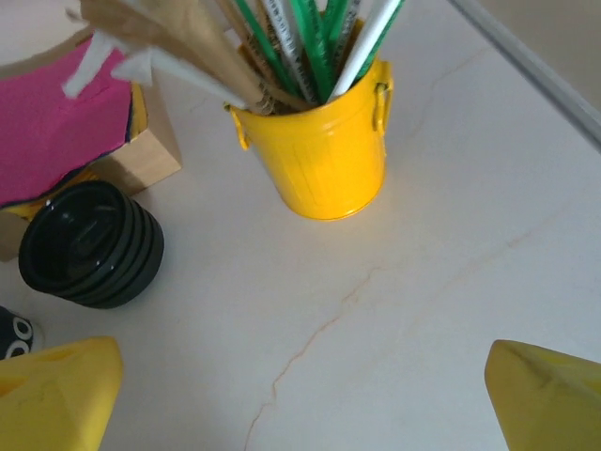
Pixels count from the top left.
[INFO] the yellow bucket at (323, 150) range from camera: 9 inches
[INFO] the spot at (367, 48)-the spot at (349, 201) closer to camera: the spot at (367, 48)
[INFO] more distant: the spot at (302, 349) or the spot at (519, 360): the spot at (302, 349)
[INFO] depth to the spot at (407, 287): 10 inches
